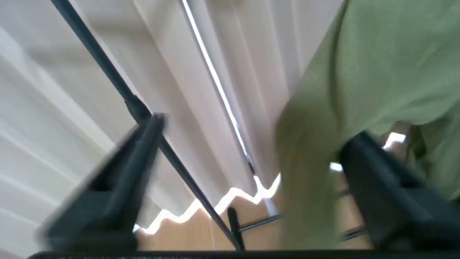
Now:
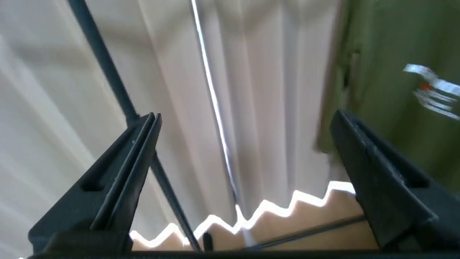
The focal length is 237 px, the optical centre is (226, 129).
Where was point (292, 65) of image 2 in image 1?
[287, 31]
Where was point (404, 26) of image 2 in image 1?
out of view
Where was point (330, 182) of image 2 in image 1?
hidden
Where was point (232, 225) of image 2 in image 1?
[253, 196]
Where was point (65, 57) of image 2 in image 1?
[73, 55]
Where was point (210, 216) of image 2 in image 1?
[231, 188]
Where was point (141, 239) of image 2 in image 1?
[171, 216]
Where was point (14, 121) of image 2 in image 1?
[43, 119]
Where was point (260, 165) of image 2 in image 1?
[272, 135]
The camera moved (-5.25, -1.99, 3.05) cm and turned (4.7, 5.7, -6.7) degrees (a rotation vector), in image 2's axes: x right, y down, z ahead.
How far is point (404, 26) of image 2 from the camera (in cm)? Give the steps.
Same point in image 1: out of view, so can't triangulate
Depth by eye: about 42.9 cm
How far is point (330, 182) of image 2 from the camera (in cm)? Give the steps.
Same point in image 1: hidden, so can't triangulate
Depth by eye: about 107.9 cm
